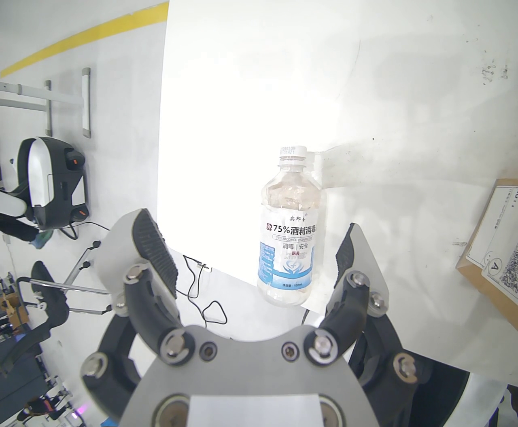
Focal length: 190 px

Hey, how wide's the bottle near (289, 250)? 61 mm
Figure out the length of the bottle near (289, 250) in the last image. 175 mm
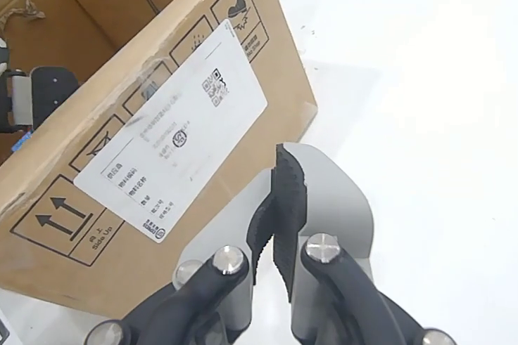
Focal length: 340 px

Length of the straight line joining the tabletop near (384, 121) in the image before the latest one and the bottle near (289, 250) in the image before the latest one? 168 mm
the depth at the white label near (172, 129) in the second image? 195 mm
